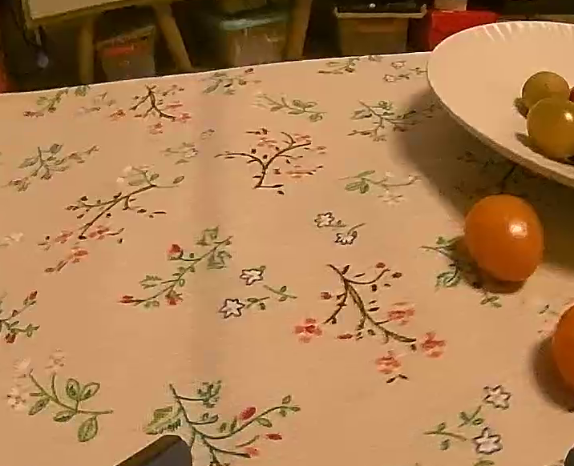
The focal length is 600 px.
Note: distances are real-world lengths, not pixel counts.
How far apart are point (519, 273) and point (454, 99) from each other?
103 millimetres

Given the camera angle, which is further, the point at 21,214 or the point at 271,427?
the point at 21,214

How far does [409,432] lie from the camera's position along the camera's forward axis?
17.8 cm

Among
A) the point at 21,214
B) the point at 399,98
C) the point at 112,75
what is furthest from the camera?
the point at 112,75

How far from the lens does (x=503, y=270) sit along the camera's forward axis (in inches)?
8.61

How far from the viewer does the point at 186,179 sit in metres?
0.299

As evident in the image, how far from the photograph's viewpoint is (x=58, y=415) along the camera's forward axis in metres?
0.193

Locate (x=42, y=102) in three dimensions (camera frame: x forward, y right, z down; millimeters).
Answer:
(383, -170, -93)

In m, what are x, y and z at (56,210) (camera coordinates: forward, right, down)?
(0.292, -0.119, -0.014)

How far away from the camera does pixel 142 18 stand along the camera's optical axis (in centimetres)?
116.5

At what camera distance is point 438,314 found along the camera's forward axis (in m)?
0.217

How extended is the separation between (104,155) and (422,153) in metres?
0.176

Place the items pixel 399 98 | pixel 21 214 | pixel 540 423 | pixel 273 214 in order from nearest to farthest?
pixel 540 423 → pixel 273 214 → pixel 21 214 → pixel 399 98

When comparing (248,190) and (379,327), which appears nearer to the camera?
(379,327)

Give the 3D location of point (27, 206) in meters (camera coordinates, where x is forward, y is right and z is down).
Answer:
(0.300, -0.139, -0.017)

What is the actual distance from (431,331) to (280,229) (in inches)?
3.27

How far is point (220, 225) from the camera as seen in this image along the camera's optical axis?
0.266 m

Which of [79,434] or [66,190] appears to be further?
[66,190]

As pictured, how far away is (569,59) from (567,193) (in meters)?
0.130

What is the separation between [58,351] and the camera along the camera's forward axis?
0.216 m

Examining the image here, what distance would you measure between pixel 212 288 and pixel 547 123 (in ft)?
0.556

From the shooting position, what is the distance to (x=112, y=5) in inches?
43.00

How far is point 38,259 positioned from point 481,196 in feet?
0.683
